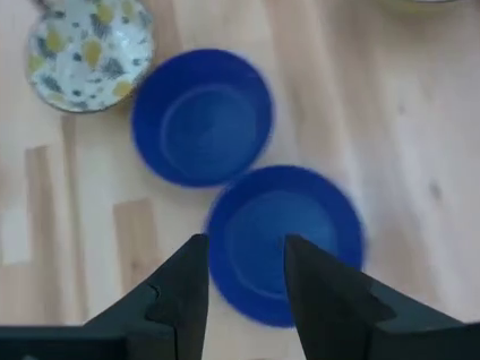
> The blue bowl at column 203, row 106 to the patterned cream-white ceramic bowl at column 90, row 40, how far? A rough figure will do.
around 13 cm
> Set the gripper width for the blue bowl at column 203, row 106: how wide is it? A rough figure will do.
around 12 cm
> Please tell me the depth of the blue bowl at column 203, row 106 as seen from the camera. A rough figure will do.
around 34 cm
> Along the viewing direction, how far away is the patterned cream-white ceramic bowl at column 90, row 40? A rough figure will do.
around 36 cm
